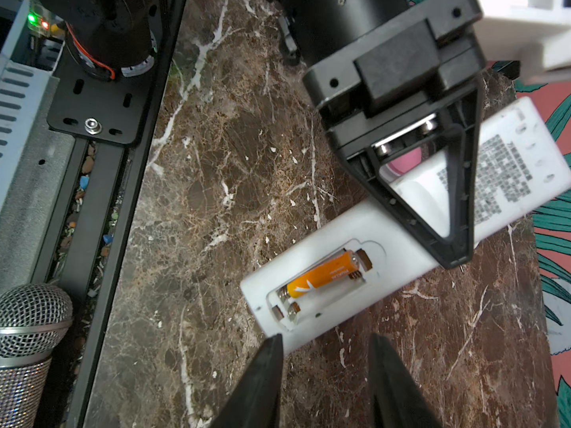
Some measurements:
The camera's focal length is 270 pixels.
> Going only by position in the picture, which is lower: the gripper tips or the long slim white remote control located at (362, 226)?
the gripper tips
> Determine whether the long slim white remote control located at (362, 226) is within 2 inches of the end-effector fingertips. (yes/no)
no
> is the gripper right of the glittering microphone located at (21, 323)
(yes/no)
yes
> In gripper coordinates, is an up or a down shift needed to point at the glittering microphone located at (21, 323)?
down
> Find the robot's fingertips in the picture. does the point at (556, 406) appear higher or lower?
lower
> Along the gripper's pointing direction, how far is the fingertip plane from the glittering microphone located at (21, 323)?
2.7 inches
